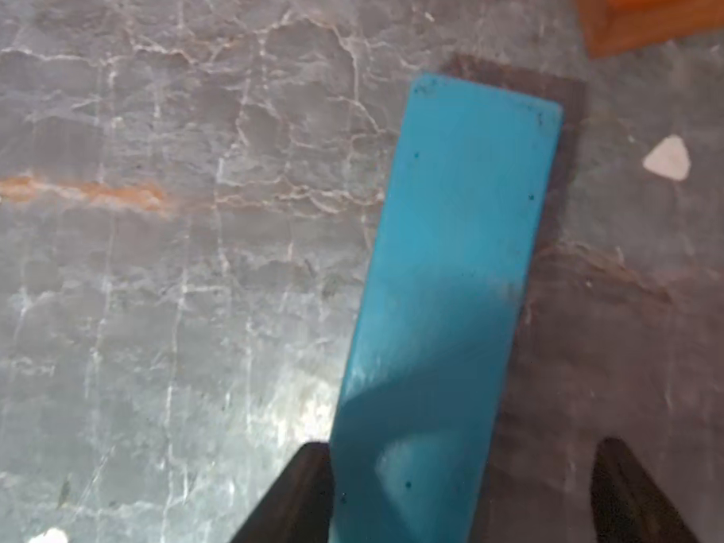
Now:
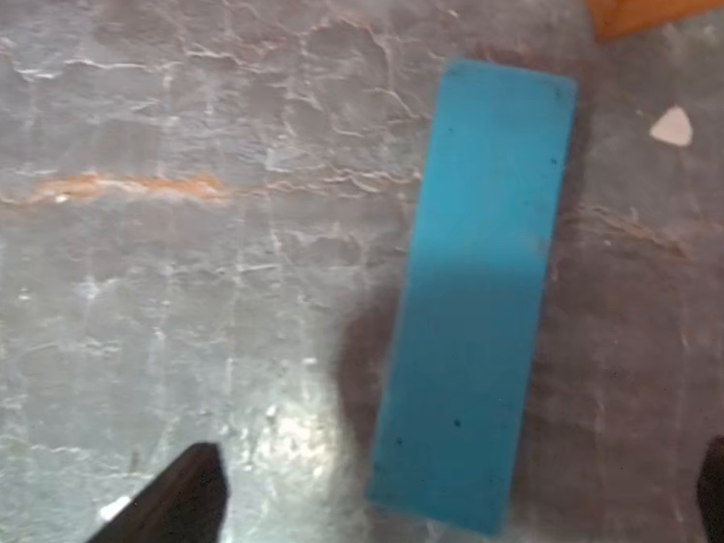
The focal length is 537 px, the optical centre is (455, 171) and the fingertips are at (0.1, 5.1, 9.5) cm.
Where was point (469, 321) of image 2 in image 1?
[428, 368]
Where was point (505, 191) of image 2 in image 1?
[476, 225]
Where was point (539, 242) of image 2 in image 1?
[510, 284]
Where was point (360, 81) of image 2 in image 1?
[323, 88]
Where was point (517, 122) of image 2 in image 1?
[492, 148]
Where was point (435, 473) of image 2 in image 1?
[380, 538]
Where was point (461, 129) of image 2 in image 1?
[429, 153]
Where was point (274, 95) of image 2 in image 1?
[228, 98]
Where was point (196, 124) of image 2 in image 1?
[142, 127]
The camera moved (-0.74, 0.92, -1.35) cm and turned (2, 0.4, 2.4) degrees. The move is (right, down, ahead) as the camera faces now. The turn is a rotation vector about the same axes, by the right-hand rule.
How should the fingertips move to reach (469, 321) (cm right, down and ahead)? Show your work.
Match in image 1: (428, 368)
Lens distortion: small
Corrected for the turn = (428, 368) rotated by (-2, -0.4, -2.4) degrees = (433, 391)
Parallax in y = 391 - 321 = 70 px
Pixels from centre = 391 - 171 = 220 px
Depth = (focal length * move down - pixels from centre * move ahead) / parallax = (537 * 0.92 - 220 * (-1.35)) / 70 = (494.04 - (-297)) / 70 = 791.04 / 70 = 11.3 cm
Right of the camera ≈ 0.3 cm
Down from the camera ≈ 2.9 cm
From the fingertips = (right, down, depth) - fingertips = (0.3, 2.9, 11.3) - (0.1, 5.1, 9.5) = (0.2, -2.2, 1.8) cm
Between the fingers? no
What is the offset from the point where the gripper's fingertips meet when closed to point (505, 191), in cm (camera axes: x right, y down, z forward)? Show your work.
Match in image 1: (476, 225)
Lens distortion: small
Corrected for the turn = (476, 225) rotated by (-2, -0.4, -2.4) degrees = (475, 243)
Parallax in y = 243 - 191 = 52 px
Pixels from centre = 243 - 171 = 72 px
Depth = (focal length * move down - pixels from centre * move ahead) / parallax = (537 * 0.92 - 72 * (-1.35)) / 52 = (494.04 - (-97.2)) / 52 = 591.24 / 52 = 11.4 cm
Right of the camera = (x - centre x) * depth / focal length = (505 - 455) * 11.4 / 537 = 1.1 cm
Down from the camera = (y - centre y) * depth / focal length = (191 - 171) * 11.4 / 537 = 0.4 cm
From the fingertips = (right, down, depth) - fingertips = (1.1, 0.4, 11.4) - (0.1, 5.1, 9.5) = (1.0, -4.7, 1.9) cm
Between the fingers? no
